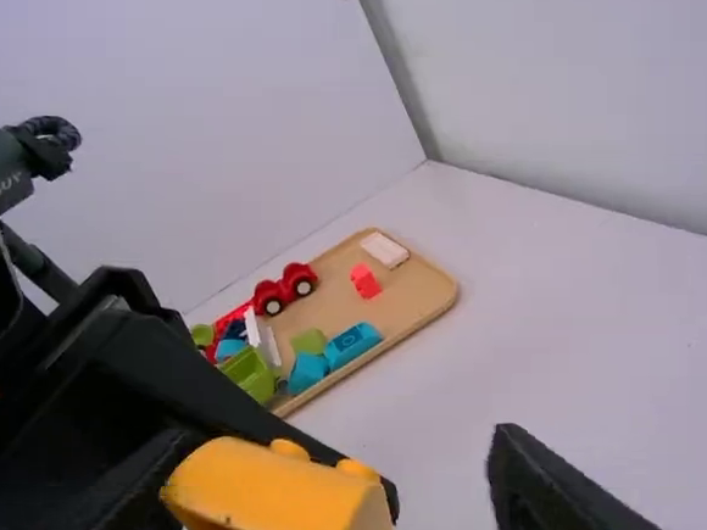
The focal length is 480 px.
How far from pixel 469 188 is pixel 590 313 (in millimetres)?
341

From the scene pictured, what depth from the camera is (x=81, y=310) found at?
136mm

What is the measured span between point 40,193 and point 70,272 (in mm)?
125

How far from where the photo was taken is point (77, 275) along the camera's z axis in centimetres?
72.6

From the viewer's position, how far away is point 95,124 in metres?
0.671

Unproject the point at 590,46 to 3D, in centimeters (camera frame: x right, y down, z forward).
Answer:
(22.5, -20.7, 46.0)

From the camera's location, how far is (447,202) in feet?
2.303

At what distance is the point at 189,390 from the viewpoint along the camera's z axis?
11.2cm

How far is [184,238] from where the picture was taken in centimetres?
76.8

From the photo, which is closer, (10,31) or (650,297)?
(650,297)

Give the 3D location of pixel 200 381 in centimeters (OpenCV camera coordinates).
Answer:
(-3.7, 2.8, 11.4)

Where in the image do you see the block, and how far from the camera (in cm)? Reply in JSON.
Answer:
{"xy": [272, 497], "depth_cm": 7.6}

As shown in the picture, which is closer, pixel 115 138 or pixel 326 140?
pixel 115 138

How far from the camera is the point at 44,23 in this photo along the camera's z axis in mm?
614

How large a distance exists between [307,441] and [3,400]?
0.071 metres

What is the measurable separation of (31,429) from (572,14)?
0.530m

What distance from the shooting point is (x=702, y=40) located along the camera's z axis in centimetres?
36.8

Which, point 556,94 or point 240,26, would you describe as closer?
point 556,94
